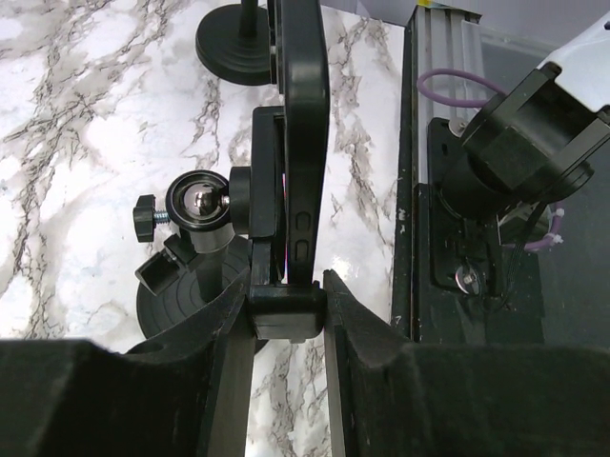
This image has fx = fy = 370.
- measured depth of pixel 280,441: 27 centimetres
- measured depth of pixel 429,71: 44 centimetres
- measured depth of pixel 333,124: 40 centimetres
